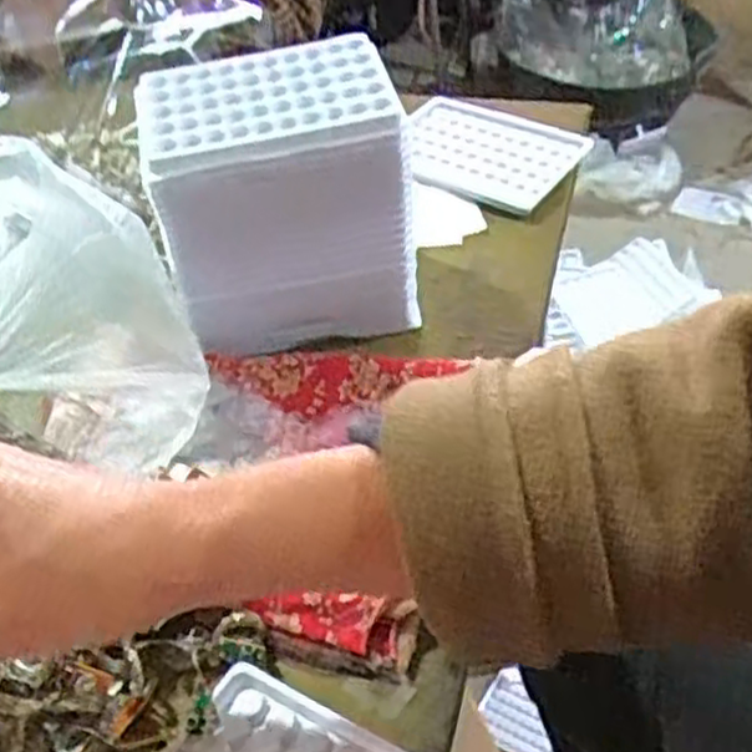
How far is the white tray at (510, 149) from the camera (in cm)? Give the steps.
Edge pixels: (408, 117), (578, 169)
True size ≈ 12.2 cm
Size in the image = √((578 - 408)² + (169 - 117)²) = 178 px
Focal length ≈ 920 px
Distance = focal length × true size / size in the image = 920 × 12.2 / 178 = 63.1 cm
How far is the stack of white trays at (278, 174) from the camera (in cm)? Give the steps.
Edge pixels: (255, 53), (302, 347)
True size ≈ 16.0 cm
Size in the image = √((302 - 255)² + (347 - 53)²) = 298 px
Distance = focal length × true size / size in the image = 920 × 16.0 / 298 = 49.4 cm
